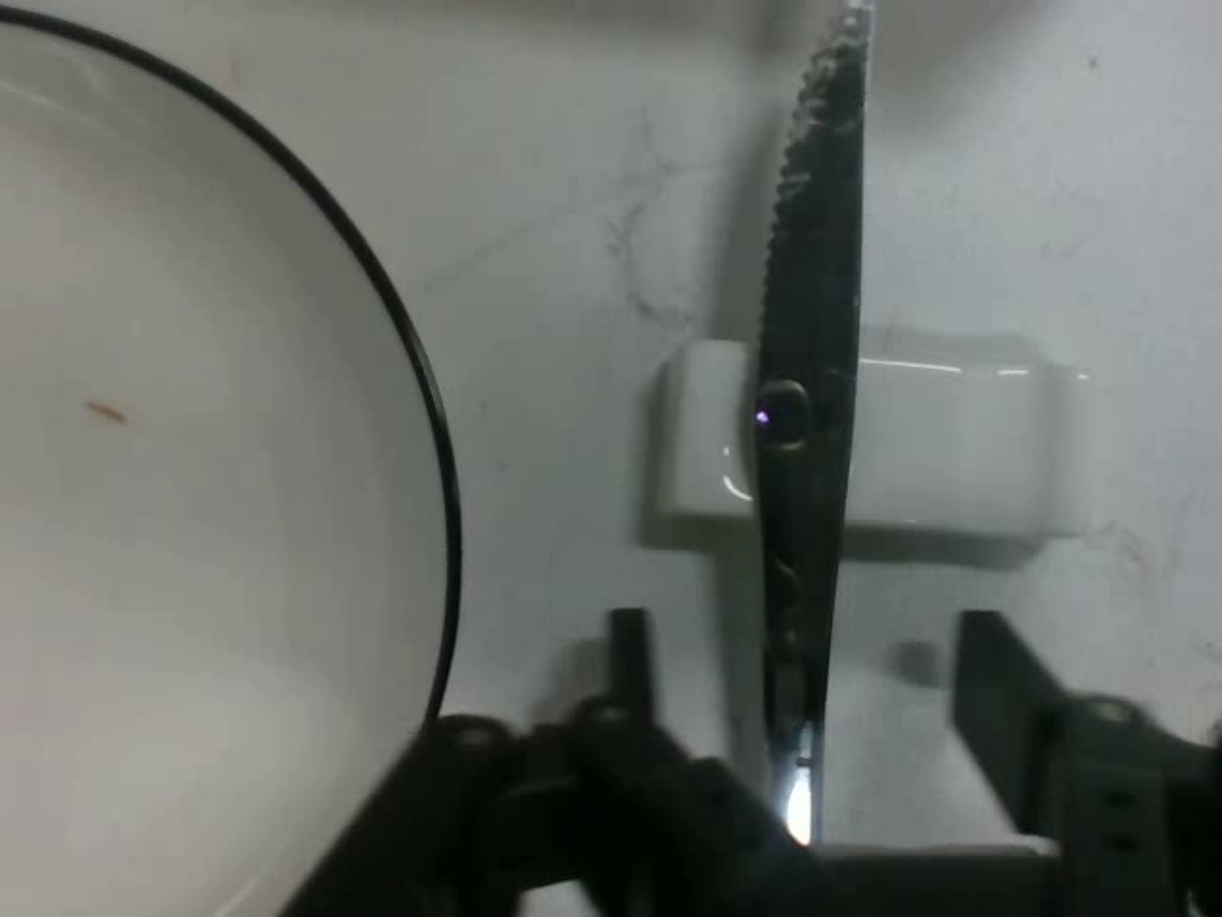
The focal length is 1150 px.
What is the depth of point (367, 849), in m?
0.11
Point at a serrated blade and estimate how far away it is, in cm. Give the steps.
Position in the image: (812, 277)
Endpoints: (754, 417), (851, 423)
Apparent size = √((851 - 754)² + (423 - 417)²) = 97 px
Real size ≈ 1.6 cm
Distance from the camera = focal length × real size / apparent size = 1150 × 1.6 / 97 = 19.0 cm
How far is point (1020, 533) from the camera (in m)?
0.20
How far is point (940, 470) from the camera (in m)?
0.20
